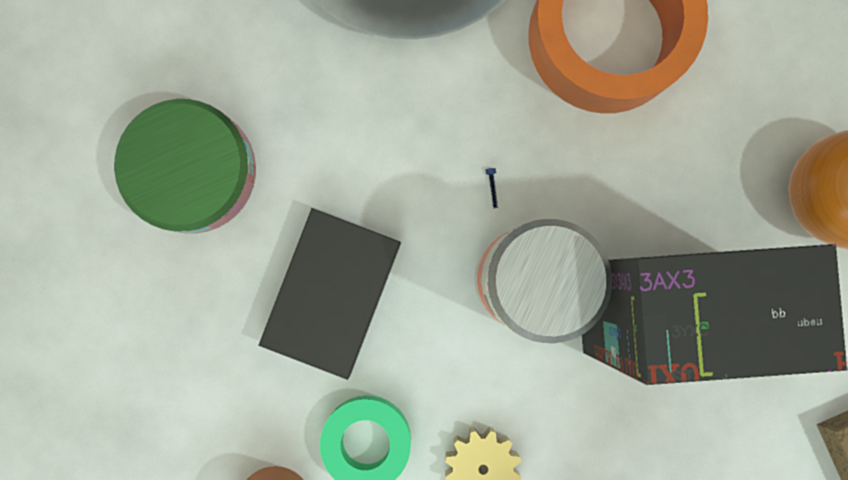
[request] dist the surface at (660, 79) to the surface at (397, 153)? Give it in meters.
[reply] 0.175 metres.
[request] Judging from the image, how far is the can @ (184, 166) from the box @ (722, 315)? Give it in meters.
[reply] 0.331 metres.
[request] Guess how far the surface at (255, 224) is from the lens. Give it in meters.
[reply] 0.564 metres.
[request] distance from camera to the surface at (397, 153)? Give it in meters.
[reply] 0.566 metres.
[request] Let me know the depth of the can @ (184, 166). Give it in meters.
[reply] 0.530 metres.
[request] Give me the depth of the box @ (722, 315). Give it in meters.
[reply] 0.402 metres.
